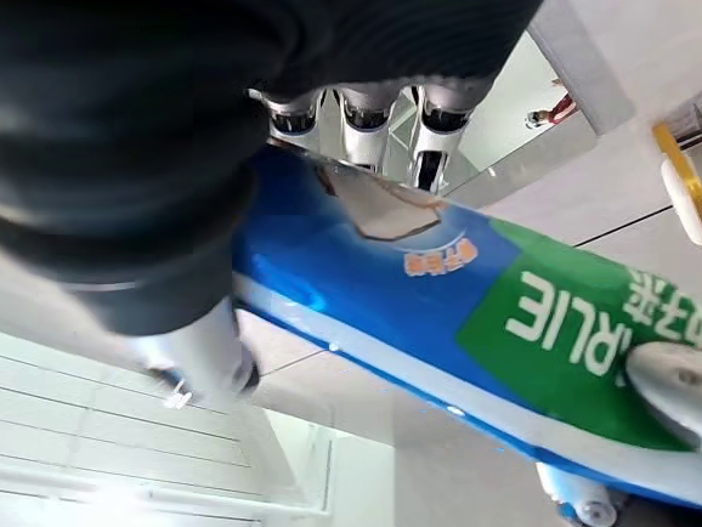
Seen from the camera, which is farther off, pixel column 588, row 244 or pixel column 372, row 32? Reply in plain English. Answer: Pixel column 588, row 244 lies farther out.
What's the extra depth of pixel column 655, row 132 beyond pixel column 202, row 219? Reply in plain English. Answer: Roughly 44.7 cm.
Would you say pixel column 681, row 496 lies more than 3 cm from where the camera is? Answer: yes
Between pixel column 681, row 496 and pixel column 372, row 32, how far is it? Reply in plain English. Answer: Close to 12.0 cm.
